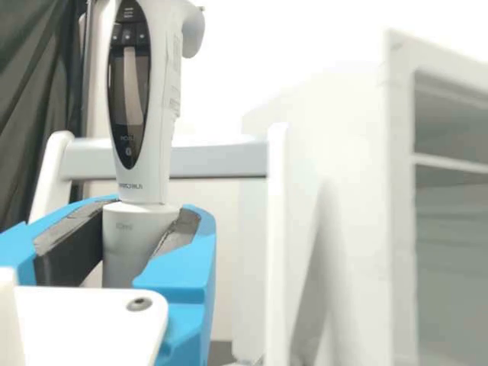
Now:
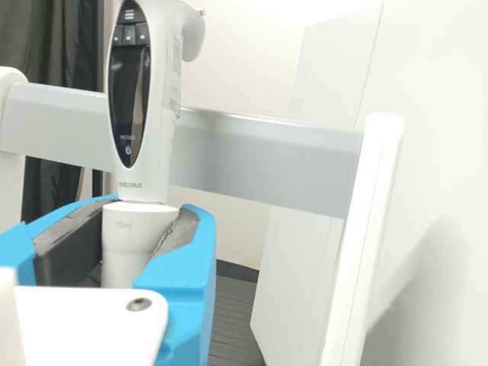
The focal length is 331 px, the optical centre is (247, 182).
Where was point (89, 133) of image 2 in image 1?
hidden
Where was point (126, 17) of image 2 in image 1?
moved
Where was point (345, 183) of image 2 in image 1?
[264, 157]
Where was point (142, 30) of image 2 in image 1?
moved
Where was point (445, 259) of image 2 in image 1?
[328, 199]
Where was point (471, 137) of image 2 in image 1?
[324, 135]
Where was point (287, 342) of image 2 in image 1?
[261, 333]
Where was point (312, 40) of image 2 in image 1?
[246, 122]
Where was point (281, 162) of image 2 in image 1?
[231, 153]
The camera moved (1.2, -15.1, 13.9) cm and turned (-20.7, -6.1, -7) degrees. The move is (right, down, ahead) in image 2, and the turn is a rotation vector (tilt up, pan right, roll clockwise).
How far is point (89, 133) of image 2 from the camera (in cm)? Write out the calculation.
Match in image 1: hidden, so can't triangulate
Estimated depth ≈ 22.7 cm
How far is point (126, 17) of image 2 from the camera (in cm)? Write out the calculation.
Match in image 1: it moved, so can't triangulate
Estimated depth ≈ 11.1 cm
